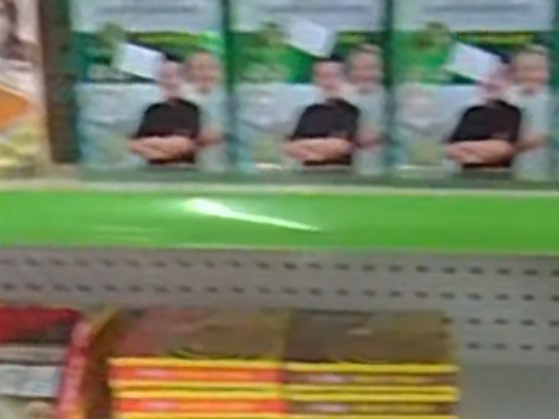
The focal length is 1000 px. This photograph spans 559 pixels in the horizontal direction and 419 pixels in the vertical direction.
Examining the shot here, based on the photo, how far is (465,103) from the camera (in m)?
0.591

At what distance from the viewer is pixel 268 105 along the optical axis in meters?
0.603

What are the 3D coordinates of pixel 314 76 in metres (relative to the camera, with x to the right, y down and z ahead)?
(0.021, -0.079, 0.598)

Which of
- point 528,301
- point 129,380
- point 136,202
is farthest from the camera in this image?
point 528,301

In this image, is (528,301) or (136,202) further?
(528,301)

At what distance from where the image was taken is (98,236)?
68.1cm

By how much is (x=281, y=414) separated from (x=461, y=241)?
0.873 ft

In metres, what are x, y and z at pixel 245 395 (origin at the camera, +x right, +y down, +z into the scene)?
(-0.028, 0.154, 0.825)

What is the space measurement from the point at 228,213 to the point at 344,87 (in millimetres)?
118

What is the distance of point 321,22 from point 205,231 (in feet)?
0.556

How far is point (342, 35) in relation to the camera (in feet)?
1.941

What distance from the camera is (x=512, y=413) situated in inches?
40.43

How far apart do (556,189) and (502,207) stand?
0.110 ft

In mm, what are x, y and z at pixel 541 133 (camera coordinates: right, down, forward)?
(157, -45, 601)

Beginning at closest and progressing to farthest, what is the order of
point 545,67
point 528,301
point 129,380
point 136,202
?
point 545,67 → point 136,202 → point 129,380 → point 528,301

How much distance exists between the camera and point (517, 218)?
0.618 meters

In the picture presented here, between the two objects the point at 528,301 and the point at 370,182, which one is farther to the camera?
the point at 528,301

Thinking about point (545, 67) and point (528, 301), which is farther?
point (528, 301)

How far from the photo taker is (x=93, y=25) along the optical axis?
1.973 feet

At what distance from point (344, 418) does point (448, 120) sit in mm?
325

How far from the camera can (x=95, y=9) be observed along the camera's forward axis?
597 mm

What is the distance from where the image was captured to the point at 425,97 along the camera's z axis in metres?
0.596

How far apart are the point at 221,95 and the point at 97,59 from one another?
7.8 centimetres
